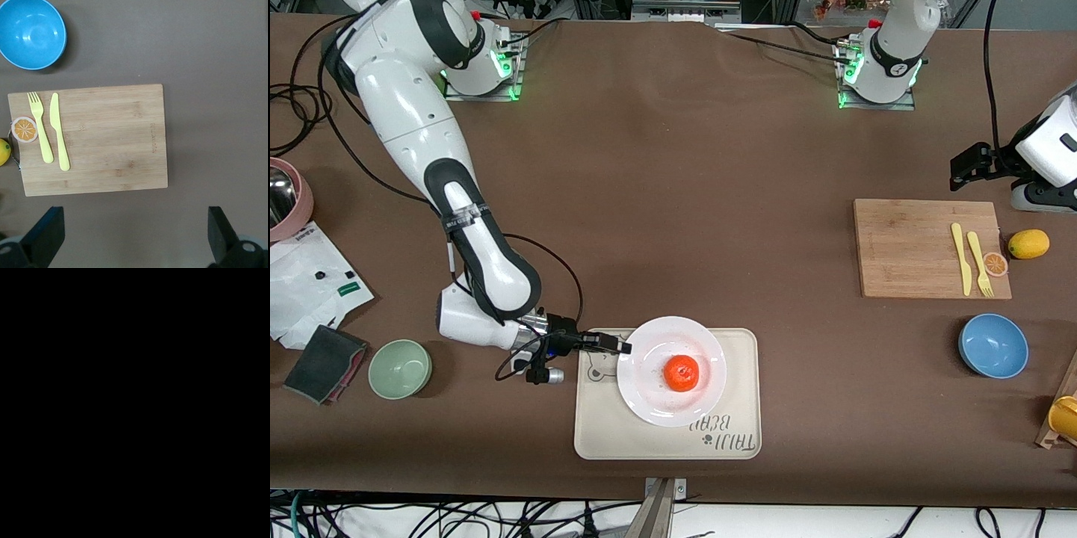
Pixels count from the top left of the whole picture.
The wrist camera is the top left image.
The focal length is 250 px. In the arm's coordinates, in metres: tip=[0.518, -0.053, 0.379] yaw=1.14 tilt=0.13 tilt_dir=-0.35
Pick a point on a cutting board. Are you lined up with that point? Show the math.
Cutting board: at (93, 138)
Spot straight below the gripper: (145, 110)
Offset right in the image ~ -0.115 m
Offset up in the image ~ -0.062 m
Image right, in the arm's axes = (cos(yaw), sin(yaw)) = (cos(1.14), sin(1.14)) = (0.418, 0.909)
Image up, in the arm's axes = (-sin(yaw), cos(yaw)) = (-0.909, 0.418)
Move = offset right * image right + offset up * image up = -0.115 * (0.418, 0.909) + (-0.062) * (-0.909, 0.418) = (0.008, -0.130) m
Target = tip + move = (0.518, -0.053) + (0.008, -0.130) = (0.526, -0.183) m
Distance to move = sqrt(0.008**2 + (-0.130)**2) = 0.130 m
Lined up (within 0.02 m)? 0.130 >= 0.02, so no
